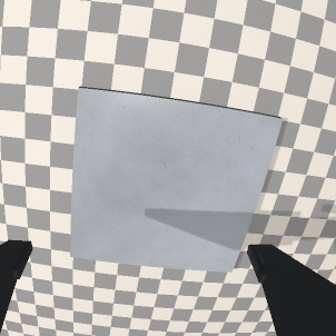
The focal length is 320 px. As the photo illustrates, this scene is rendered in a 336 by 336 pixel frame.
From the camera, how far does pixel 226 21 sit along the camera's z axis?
0.136 metres

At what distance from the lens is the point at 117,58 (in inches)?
5.49

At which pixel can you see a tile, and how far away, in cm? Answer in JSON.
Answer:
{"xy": [166, 179], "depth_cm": 16.3}

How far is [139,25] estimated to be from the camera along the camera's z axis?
0.134m

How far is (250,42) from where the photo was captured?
140 millimetres

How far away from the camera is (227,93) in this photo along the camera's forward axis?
150 millimetres

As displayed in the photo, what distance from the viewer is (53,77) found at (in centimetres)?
14.0
